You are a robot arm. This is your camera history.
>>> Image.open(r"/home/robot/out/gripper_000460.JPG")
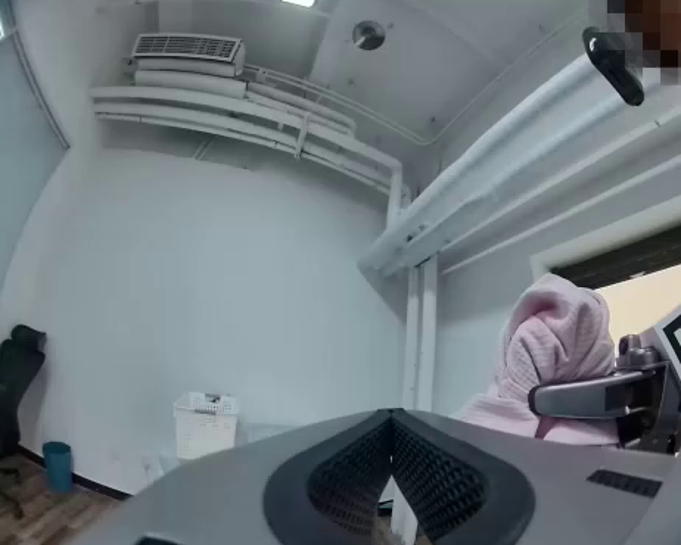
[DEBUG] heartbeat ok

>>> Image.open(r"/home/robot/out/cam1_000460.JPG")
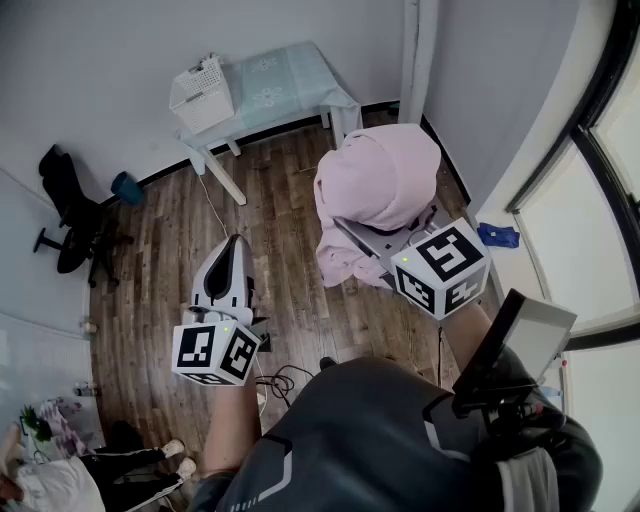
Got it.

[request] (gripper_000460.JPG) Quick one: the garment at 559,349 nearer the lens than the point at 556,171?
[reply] Yep
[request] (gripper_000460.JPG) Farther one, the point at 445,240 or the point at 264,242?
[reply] The point at 264,242
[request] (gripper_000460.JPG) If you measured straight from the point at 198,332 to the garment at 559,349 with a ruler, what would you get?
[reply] 5.5 feet
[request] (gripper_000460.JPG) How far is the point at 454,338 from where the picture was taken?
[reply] 4.0 feet
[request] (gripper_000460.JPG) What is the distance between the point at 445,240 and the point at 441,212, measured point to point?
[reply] 0.7 feet
